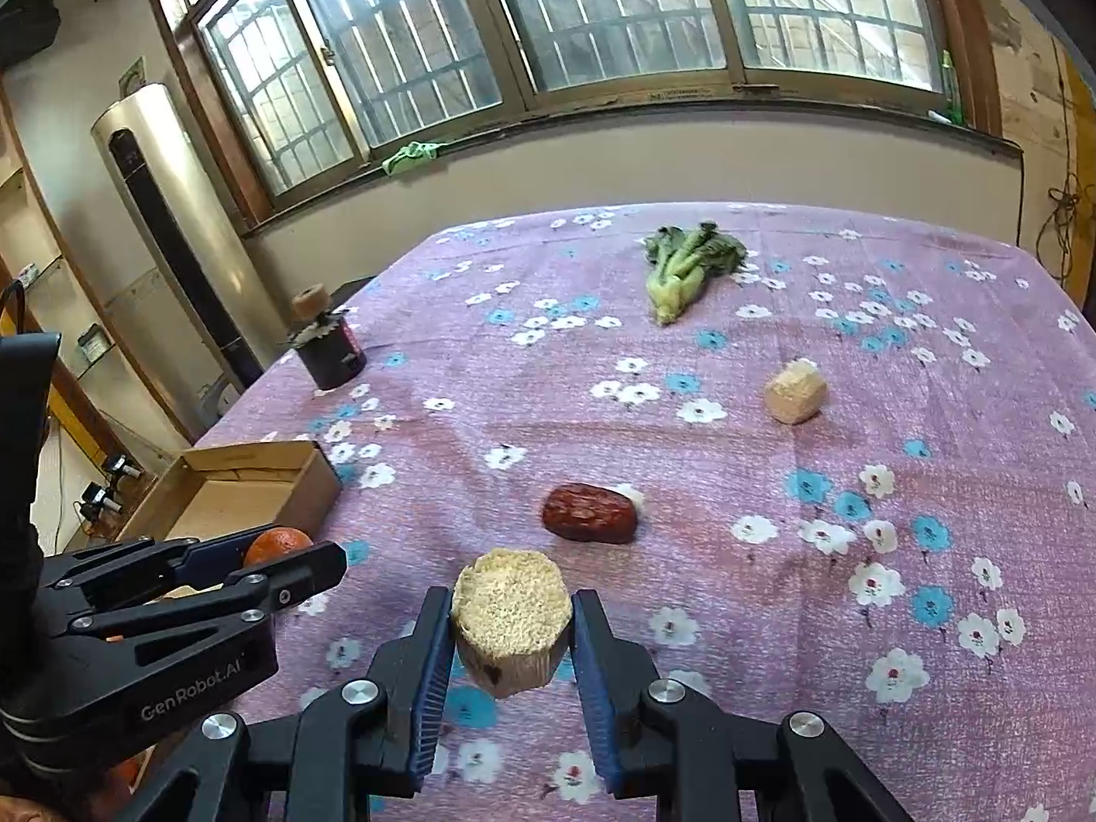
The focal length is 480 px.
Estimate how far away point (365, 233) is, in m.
1.518
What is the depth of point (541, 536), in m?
0.234
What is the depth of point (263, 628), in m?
0.113
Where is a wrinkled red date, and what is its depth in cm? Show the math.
Location: (575, 509)
Opposite edges: (542, 509), (636, 516)
Span in pixels = √((636 − 542)² + (516 − 509)²) = 94 px
Actual span ≈ 4.3 cm
Depth = focal length × actual span / span in pixels = 480 × 4.3 / 94 = 22.0 cm
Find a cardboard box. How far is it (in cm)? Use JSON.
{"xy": [226, 488], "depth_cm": 36.4}
